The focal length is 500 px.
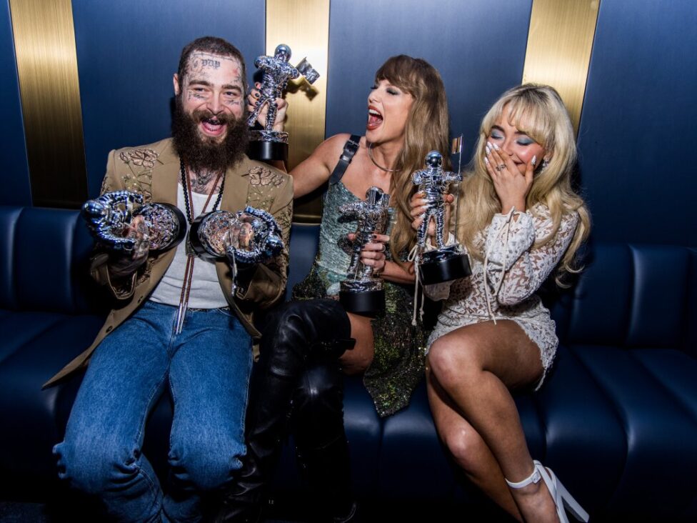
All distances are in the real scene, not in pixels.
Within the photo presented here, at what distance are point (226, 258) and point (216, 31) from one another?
1.22 m

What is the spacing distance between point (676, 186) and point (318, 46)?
1801mm

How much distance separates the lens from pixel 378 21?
7.23 feet

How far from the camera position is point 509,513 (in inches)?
59.0

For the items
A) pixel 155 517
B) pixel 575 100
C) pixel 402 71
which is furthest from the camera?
pixel 575 100

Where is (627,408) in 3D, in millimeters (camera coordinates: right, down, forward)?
(963, 506, 1701)

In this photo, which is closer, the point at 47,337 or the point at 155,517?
the point at 155,517

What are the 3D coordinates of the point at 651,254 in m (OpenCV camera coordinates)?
(1.32, -0.03, 2.15)

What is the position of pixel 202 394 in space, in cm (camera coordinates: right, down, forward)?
(-43, 39, 148)

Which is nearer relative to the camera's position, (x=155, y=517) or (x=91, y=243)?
(x=155, y=517)

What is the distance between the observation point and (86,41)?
2.30m

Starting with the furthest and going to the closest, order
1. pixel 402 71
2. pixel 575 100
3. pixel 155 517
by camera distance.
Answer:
pixel 575 100
pixel 402 71
pixel 155 517

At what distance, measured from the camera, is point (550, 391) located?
179 centimetres

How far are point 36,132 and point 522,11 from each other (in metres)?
2.35

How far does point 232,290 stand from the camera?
5.37 feet

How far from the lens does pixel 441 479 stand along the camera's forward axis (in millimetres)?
1637

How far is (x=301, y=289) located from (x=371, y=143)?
66 centimetres

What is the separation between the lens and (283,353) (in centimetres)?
144

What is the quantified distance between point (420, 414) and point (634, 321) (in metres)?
1.15

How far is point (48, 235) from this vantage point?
7.22 feet

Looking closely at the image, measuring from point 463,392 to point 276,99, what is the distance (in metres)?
1.34

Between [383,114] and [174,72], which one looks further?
[174,72]

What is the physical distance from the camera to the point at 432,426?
1.63 meters
